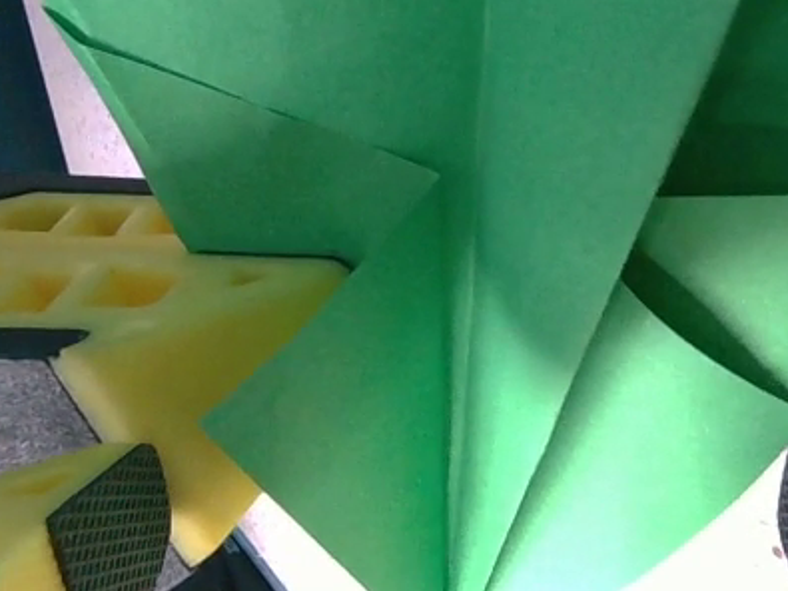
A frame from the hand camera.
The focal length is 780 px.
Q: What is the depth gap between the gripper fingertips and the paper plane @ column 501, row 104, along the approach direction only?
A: 16 millimetres
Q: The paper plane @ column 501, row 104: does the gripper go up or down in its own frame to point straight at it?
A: up
